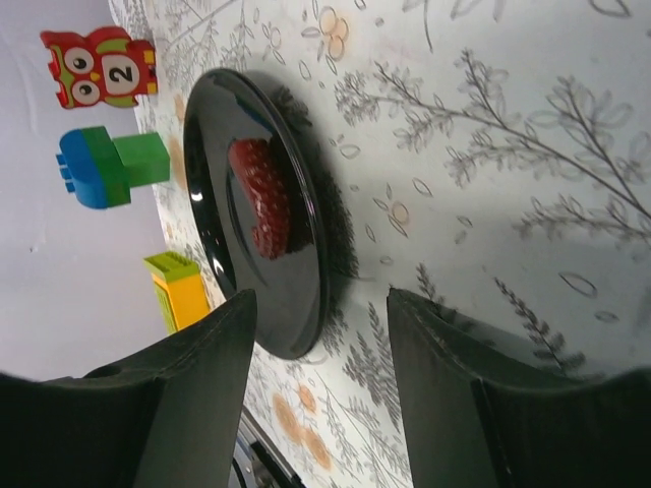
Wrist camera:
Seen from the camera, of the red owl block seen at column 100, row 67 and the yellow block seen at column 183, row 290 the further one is the yellow block.
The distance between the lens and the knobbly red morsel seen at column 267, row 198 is 6.9 in.
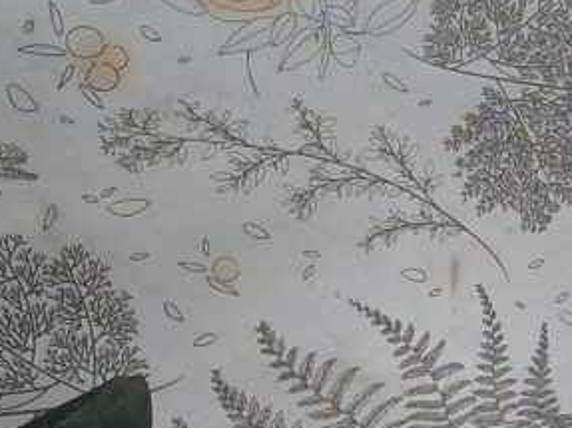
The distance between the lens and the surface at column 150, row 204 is 9.0 in.
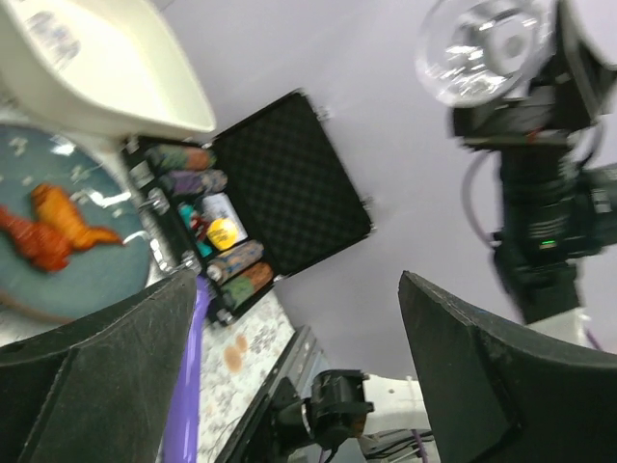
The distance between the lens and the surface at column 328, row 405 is 19.4 in.
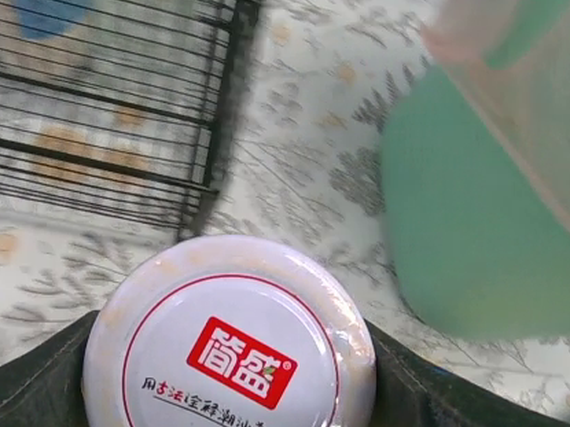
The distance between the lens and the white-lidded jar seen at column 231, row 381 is 4.2 in.
